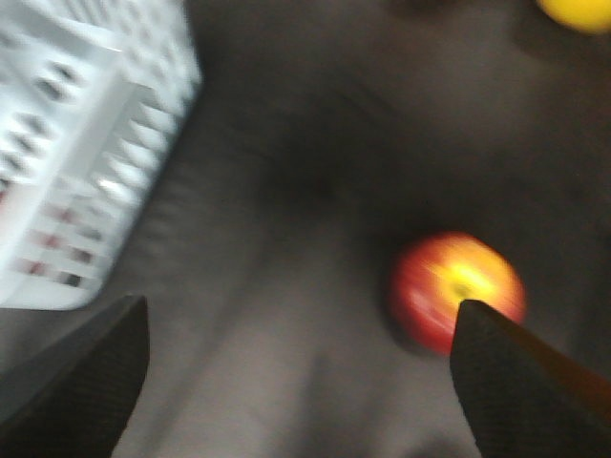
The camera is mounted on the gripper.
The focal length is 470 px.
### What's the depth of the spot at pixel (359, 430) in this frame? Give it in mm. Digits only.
328

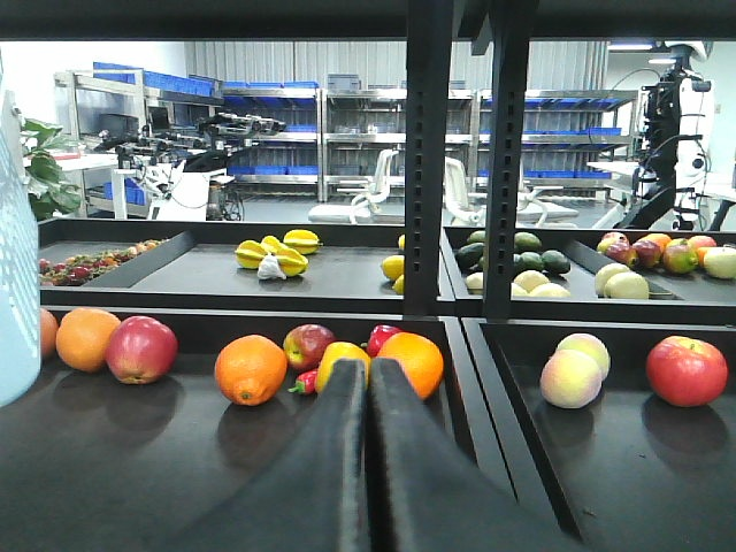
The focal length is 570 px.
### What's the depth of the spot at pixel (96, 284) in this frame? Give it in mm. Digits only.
1169

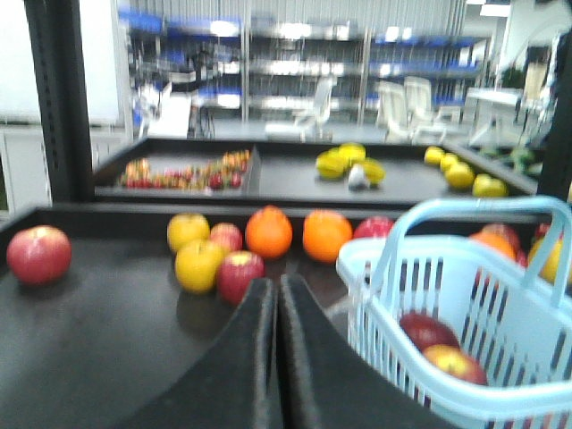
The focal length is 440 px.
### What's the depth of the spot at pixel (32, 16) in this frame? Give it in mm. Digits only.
833

